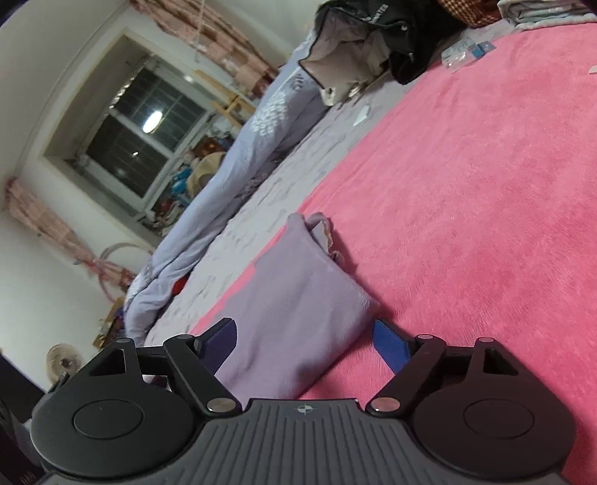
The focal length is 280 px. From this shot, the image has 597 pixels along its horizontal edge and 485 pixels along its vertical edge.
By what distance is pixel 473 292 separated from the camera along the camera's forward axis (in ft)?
0.37

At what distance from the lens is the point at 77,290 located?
6.564ft

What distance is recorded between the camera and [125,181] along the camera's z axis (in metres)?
2.67

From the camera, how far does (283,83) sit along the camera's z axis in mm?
879

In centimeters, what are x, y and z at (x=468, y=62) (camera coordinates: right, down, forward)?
(22.7, -27.1, 26.5)

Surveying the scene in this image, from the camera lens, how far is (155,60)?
7.164 feet

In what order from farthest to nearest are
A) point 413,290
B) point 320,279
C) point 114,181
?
point 114,181, point 320,279, point 413,290

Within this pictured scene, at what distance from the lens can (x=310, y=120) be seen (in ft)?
2.88

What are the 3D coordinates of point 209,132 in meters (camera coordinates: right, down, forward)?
(-0.862, -1.138, 2.249)

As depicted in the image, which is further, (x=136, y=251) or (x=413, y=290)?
(x=136, y=251)

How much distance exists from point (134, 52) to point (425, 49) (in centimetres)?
313.8

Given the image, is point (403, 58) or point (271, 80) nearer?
point (403, 58)

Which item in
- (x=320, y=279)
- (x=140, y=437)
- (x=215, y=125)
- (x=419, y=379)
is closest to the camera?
(x=140, y=437)

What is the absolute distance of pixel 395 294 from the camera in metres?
0.16

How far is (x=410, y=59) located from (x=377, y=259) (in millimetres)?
439

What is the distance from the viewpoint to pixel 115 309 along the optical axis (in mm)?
1859

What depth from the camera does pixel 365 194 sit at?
0.30 m

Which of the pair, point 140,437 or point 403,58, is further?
point 403,58

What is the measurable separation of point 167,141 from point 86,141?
103.8 centimetres

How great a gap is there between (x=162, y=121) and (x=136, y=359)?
132.18 inches

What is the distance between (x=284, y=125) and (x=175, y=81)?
2587 millimetres

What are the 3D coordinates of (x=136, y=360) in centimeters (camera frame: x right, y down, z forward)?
(-5.0, 3.1, 6.9)
